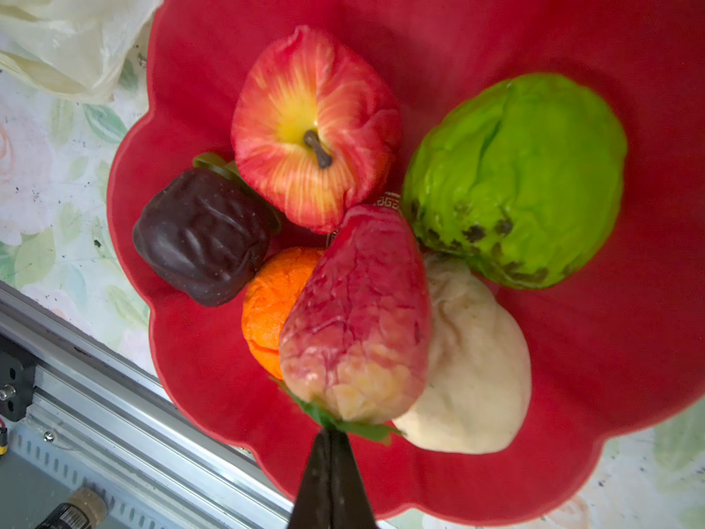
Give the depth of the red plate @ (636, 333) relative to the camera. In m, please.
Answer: 0.119m
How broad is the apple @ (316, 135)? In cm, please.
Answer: 6.0cm
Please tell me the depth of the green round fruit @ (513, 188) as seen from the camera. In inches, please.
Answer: 3.5in
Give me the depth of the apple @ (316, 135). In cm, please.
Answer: 10.2cm
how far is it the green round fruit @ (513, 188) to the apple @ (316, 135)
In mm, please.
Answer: 64mm
